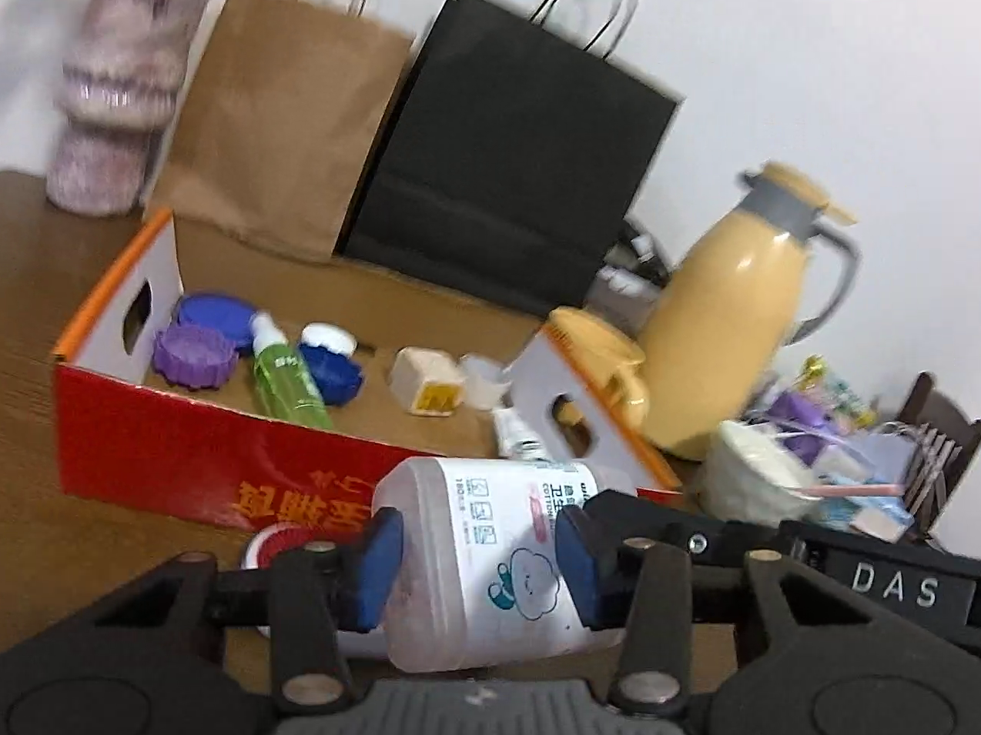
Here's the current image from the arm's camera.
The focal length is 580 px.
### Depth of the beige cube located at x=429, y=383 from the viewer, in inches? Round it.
16 inches

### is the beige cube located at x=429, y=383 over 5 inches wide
no

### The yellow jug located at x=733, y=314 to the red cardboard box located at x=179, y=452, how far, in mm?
476 millimetres

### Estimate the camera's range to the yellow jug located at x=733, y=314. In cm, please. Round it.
51 centimetres

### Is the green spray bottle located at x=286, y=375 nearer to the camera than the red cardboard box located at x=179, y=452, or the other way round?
the red cardboard box

